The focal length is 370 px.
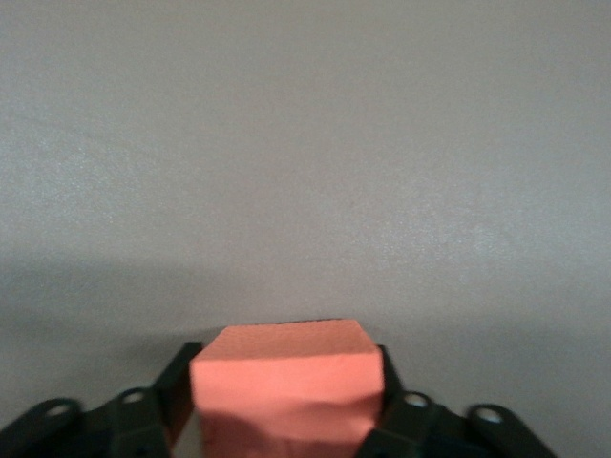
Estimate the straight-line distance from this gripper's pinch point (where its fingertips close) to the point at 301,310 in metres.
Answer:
0.028

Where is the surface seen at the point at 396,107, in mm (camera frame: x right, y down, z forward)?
(43, -62, 182)

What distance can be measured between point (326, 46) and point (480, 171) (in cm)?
9.8

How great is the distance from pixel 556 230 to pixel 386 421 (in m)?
0.145

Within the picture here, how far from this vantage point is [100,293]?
162 mm

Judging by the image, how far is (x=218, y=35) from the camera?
176 millimetres

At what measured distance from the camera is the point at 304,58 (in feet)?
0.588

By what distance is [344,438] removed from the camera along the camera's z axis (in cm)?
11.5

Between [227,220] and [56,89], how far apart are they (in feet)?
0.322

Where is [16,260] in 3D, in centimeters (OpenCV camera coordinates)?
(-12.7, 1.2, 15.9)

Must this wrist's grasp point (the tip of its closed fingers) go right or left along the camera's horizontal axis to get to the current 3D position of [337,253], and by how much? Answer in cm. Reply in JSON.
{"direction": "right", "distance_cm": 2.4}

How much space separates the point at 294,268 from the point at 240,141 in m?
0.064

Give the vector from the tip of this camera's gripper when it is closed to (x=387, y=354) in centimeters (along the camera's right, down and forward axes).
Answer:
(4.1, -1.4, -1.9)

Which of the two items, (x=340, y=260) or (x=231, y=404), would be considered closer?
(x=231, y=404)

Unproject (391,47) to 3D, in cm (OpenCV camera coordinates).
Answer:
(4.2, -9.3, 18.4)

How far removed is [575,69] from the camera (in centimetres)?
19.3

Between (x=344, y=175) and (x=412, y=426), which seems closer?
(x=412, y=426)

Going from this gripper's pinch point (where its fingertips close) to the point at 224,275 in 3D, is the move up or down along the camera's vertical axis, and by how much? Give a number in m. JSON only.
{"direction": "up", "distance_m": 0.043}

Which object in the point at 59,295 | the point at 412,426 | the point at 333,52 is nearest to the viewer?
the point at 412,426

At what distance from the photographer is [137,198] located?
0.546ft

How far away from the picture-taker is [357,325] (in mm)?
158

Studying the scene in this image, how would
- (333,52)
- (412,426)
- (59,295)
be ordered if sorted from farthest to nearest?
1. (333,52)
2. (59,295)
3. (412,426)

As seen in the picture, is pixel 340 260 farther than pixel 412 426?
Yes

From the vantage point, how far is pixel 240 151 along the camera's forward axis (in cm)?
17.3

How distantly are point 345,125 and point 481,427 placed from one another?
0.135m

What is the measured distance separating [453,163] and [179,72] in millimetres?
139

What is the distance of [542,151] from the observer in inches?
7.40
